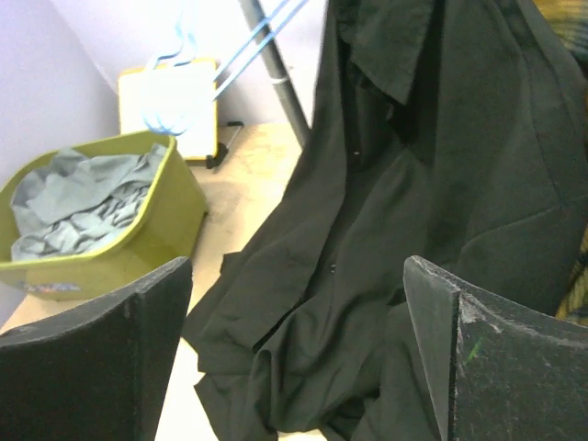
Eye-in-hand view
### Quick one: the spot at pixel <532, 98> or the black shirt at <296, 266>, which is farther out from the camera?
The black shirt at <296, 266>

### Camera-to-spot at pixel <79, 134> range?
856 mm

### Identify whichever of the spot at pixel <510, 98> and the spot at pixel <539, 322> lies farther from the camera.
The spot at pixel <510, 98>

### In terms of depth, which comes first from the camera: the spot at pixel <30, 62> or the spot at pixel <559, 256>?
The spot at pixel <559, 256>

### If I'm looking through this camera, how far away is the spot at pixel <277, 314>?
466 mm

